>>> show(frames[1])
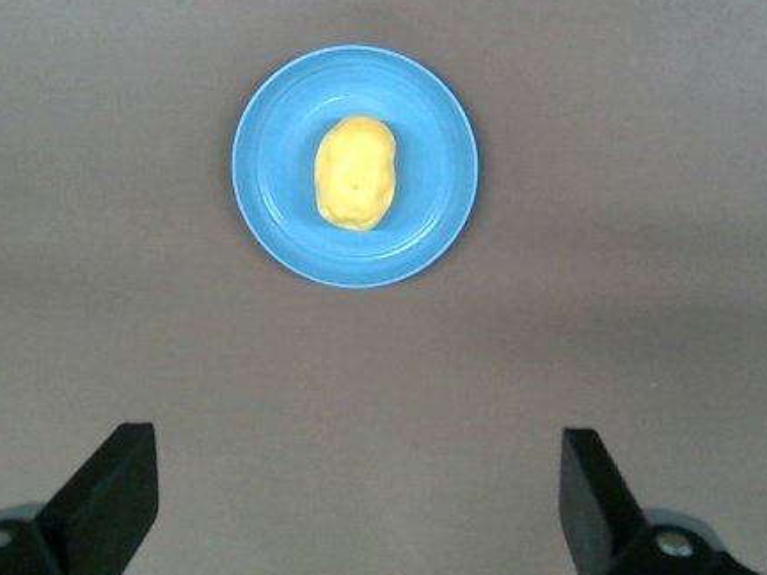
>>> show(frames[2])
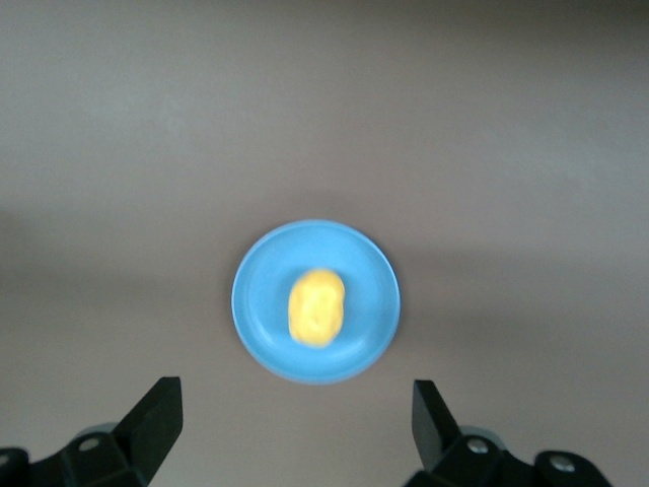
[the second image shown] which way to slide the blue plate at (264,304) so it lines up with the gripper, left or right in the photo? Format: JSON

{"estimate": "right"}

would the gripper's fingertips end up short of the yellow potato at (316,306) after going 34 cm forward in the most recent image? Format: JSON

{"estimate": false}

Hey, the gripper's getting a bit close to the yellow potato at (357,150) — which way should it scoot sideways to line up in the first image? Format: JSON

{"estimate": "left"}

